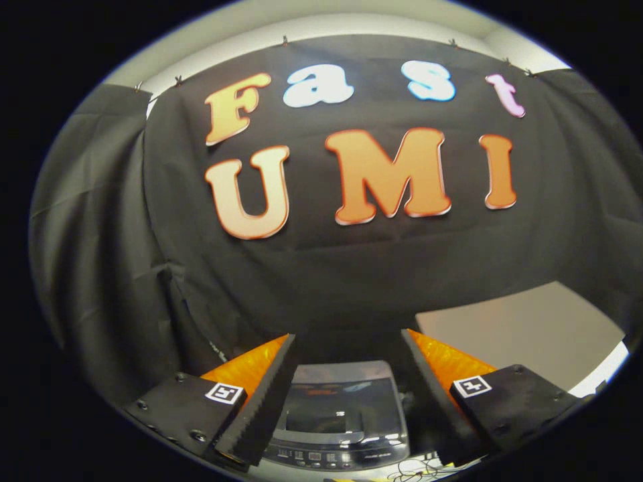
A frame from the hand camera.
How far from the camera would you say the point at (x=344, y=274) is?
Its depth is about 707 mm.
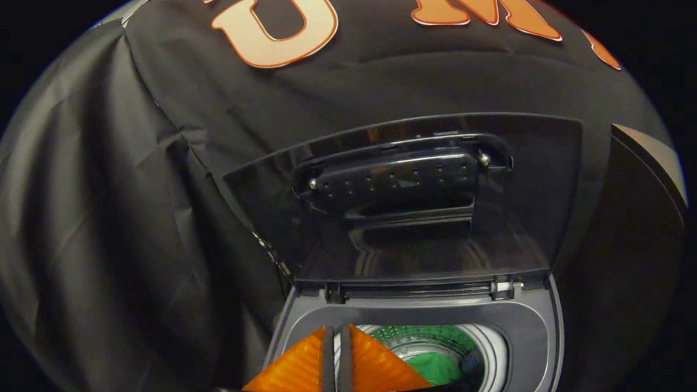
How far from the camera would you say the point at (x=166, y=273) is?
Its depth is about 493 mm.
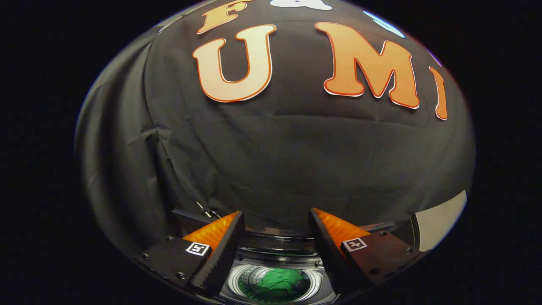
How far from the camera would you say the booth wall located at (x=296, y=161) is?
Its depth is about 479 mm.
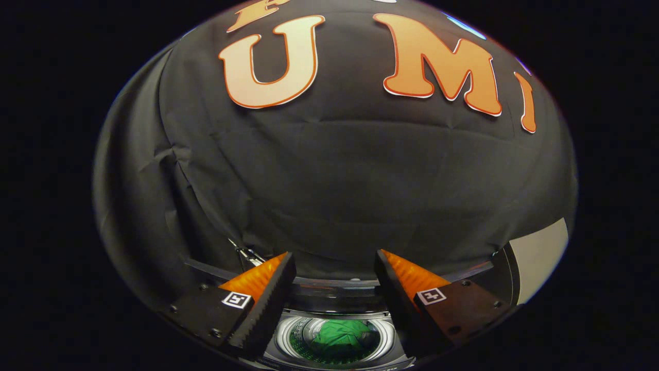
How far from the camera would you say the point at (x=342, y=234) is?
Its depth is about 604 mm.
